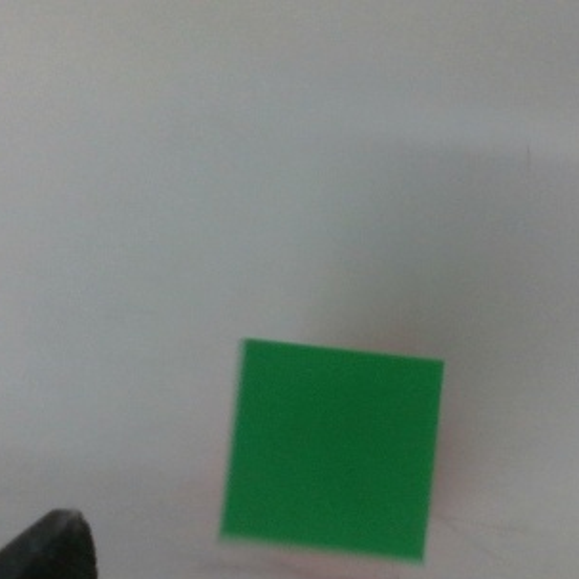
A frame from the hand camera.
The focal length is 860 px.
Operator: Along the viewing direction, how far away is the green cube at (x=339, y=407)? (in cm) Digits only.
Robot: 20.2
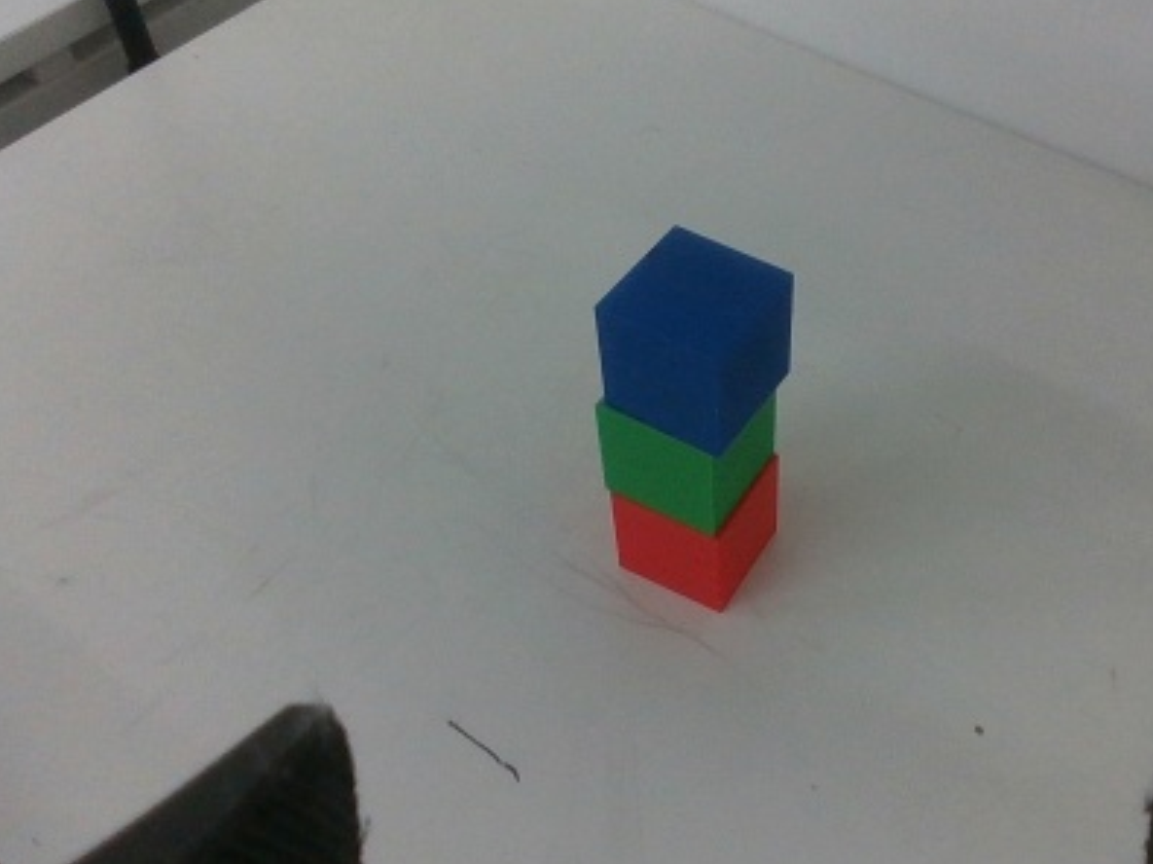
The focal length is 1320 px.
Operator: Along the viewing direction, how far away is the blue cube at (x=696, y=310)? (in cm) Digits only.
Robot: 45.1
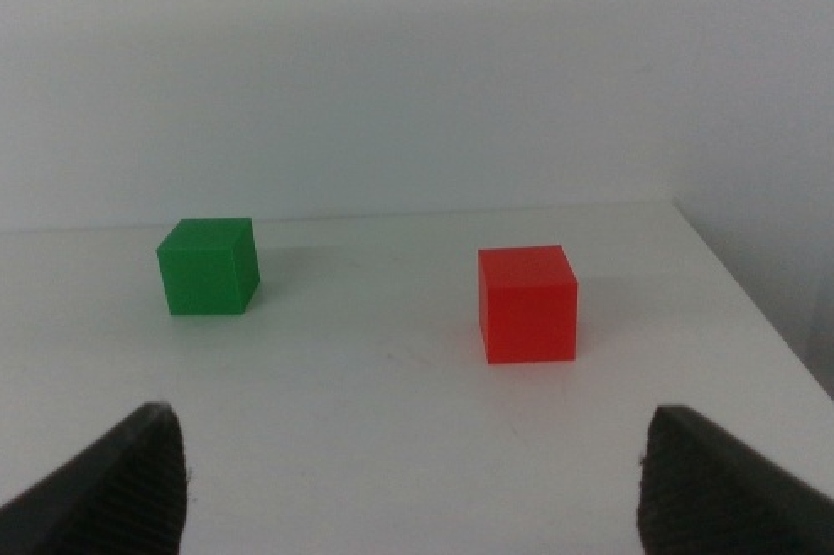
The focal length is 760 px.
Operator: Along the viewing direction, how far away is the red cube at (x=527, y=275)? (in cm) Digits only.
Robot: 42.7
